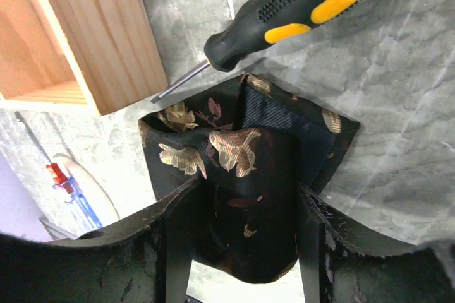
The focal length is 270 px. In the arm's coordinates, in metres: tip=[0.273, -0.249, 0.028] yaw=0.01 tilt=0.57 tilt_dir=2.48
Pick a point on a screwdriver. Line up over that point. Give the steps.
Screwdriver: pixel (271, 20)
Spot straight below the gripper: (247, 185)
Gap right in the image ~ 0.014 m
Gap up in the image ~ 0.083 m
Image right, in the arm's axes = (cos(yaw), sin(yaw)) = (cos(0.01), sin(0.01)) = (1.000, 0.010)
Image up, in the arm's axes = (-sin(yaw), cos(yaw)) = (-0.010, 1.000)
Move = gap right * image right + gap up * image up = 0.014 * (1.000, 0.010) + 0.083 * (-0.010, 1.000) = (0.013, 0.083) m
Target = tip + move = (0.273, -0.249) + (0.013, 0.083) = (0.286, -0.166) m
Distance to move = sqrt(0.013**2 + 0.083**2) = 0.084 m
Lined up before the move (within 0.02 m)? 0.084 >= 0.02, so no
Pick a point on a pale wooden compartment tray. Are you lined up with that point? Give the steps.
Pale wooden compartment tray: pixel (77, 64)
Spot straight below the gripper: (247, 185)
Gap right in the image ~ -0.073 m
Gap up in the image ~ 0.063 m
Image right, in the arm's axes = (cos(yaw), sin(yaw)) = (cos(0.01), sin(0.01)) = (1.000, 0.010)
Image up, in the arm's axes = (-sin(yaw), cos(yaw)) = (-0.010, 1.000)
Move = gap right * image right + gap up * image up = -0.073 * (1.000, 0.010) + 0.063 * (-0.010, 1.000) = (-0.074, 0.062) m
Target = tip + move = (0.273, -0.249) + (-0.074, 0.062) = (0.199, -0.187) m
Distance to move = sqrt((-0.074)**2 + 0.062**2) = 0.097 m
Lined up (within 0.02 m)? 0.097 >= 0.02, so no
